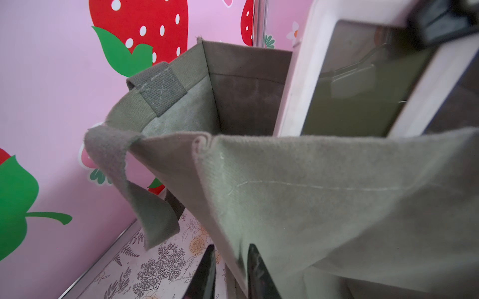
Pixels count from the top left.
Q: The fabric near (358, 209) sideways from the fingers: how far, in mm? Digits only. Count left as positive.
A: -58
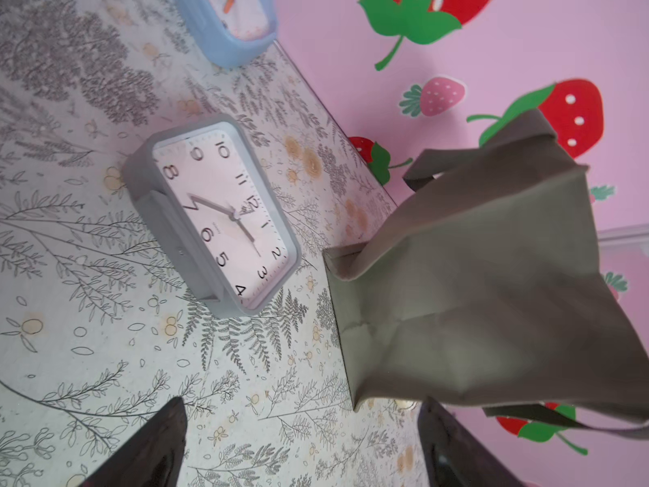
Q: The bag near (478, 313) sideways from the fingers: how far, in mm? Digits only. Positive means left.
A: -187
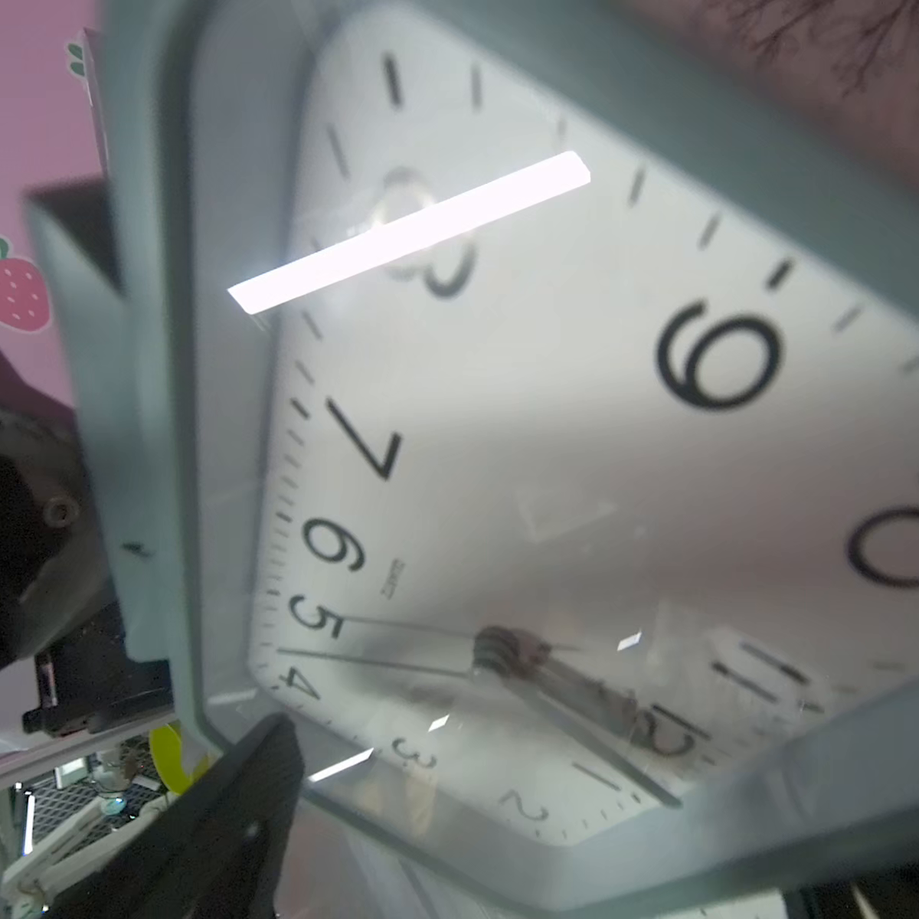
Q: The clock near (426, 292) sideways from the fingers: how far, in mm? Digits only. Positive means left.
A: +13
